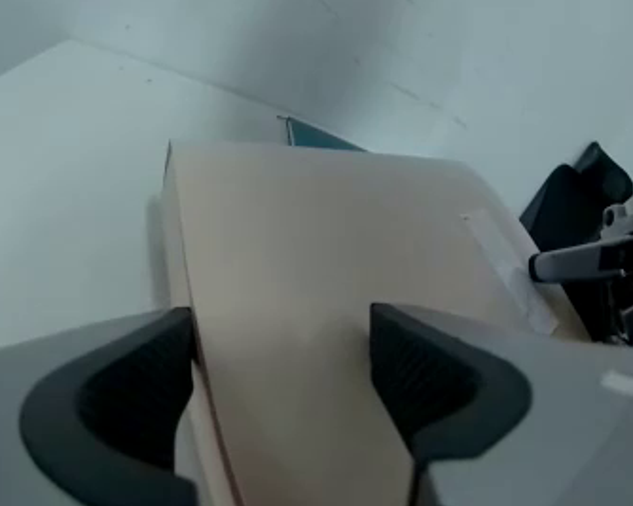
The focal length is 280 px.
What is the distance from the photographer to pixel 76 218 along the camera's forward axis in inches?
6.97

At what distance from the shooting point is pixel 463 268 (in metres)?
0.165

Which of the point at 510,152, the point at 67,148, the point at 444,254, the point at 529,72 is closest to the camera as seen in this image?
the point at 444,254

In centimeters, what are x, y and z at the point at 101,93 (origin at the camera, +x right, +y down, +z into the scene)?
(-27.3, -18.6, 26.2)

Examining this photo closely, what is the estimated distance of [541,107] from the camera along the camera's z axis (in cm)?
63.6

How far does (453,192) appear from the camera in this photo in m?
0.195

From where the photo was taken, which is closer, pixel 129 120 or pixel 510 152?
pixel 129 120

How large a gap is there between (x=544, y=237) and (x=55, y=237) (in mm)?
1327

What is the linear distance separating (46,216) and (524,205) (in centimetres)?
130.5

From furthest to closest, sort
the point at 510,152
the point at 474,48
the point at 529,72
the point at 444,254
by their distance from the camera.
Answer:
the point at 510,152 > the point at 529,72 > the point at 474,48 > the point at 444,254

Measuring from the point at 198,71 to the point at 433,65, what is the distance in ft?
1.541

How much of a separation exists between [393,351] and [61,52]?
531 mm

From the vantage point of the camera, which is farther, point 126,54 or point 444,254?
point 126,54

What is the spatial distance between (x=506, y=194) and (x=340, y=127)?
27.81 inches

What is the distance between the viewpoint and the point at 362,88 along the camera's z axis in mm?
495

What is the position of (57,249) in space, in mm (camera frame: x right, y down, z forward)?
(-177, 9, 157)

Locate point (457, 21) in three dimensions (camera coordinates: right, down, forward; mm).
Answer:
(298, -432, 418)

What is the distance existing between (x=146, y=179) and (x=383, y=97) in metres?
0.486

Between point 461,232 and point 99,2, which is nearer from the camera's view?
point 461,232

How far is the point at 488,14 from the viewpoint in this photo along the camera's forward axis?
1.352 ft

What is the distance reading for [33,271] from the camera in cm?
13.9

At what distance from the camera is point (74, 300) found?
0.151m

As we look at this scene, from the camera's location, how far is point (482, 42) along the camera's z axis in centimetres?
46.1
